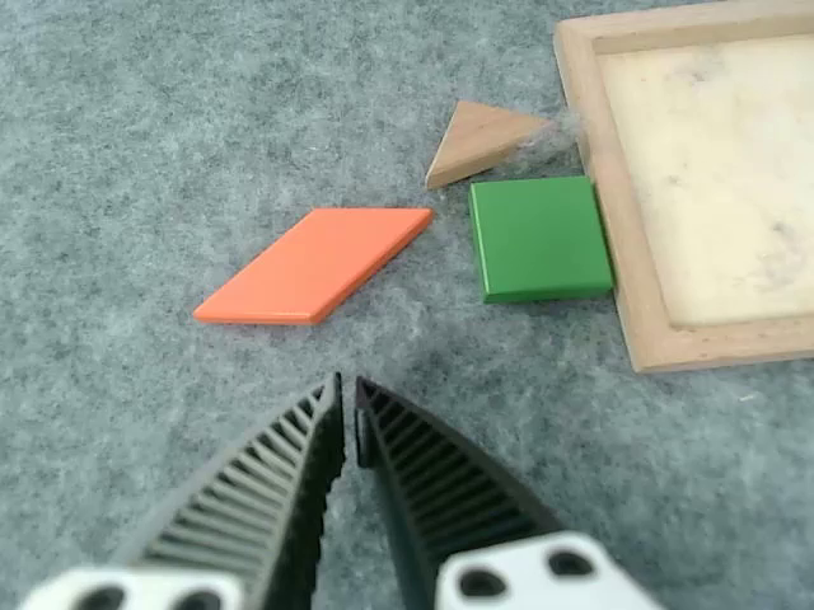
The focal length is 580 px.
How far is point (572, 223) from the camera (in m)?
0.15
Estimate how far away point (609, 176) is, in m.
0.17
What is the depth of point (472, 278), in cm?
15.9
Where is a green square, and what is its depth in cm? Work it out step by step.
Pixel: (538, 238)
Edges: (476, 244), (604, 233)
Size in the image = √((604 − 476)² + (244 − 233)²) = 128 px
True size ≈ 3.4 cm
Depth = focal length × true size / size in the image = 580 × 3.4 / 128 = 15.4 cm
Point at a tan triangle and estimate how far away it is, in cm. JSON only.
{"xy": [481, 139], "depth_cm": 17.3}
